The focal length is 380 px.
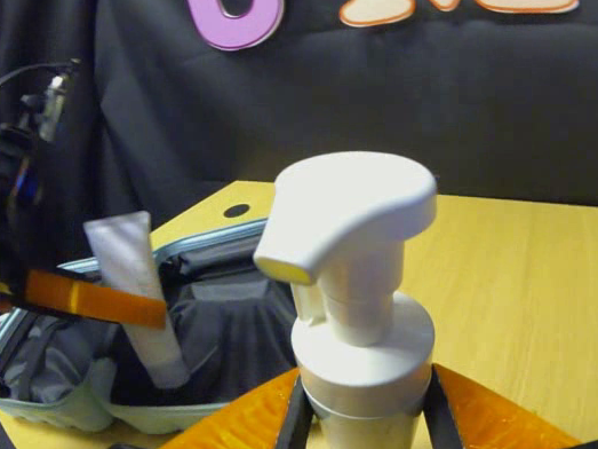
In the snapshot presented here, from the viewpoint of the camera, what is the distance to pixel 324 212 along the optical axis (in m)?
0.075

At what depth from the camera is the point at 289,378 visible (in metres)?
0.135

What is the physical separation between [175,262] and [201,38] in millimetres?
540

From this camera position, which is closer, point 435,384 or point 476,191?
point 435,384

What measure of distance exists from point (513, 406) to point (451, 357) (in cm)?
24.9

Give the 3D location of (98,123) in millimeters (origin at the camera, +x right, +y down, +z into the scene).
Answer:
(-627, -335, 963)

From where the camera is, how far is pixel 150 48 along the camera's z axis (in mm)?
778

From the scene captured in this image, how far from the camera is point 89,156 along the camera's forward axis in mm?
966

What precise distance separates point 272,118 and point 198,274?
382mm

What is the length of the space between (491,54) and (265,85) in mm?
419

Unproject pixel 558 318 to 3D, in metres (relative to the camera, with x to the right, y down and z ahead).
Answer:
(0.269, 0.119, 0.305)

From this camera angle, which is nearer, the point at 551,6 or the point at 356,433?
the point at 356,433

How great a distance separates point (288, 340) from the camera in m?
0.374

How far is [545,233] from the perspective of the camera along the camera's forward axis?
0.439 m

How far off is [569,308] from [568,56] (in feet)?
1.290

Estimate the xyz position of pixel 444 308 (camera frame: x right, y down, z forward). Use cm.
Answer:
(16.0, 11.0, 37.9)

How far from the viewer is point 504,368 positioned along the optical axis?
281 mm

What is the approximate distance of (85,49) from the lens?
2.809 ft

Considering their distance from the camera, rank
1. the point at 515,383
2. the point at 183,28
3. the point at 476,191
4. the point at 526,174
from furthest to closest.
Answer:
the point at 183,28, the point at 476,191, the point at 526,174, the point at 515,383

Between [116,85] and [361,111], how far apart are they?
2.543ft

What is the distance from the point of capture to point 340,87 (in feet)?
1.941

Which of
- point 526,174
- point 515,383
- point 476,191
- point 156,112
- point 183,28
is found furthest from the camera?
point 156,112
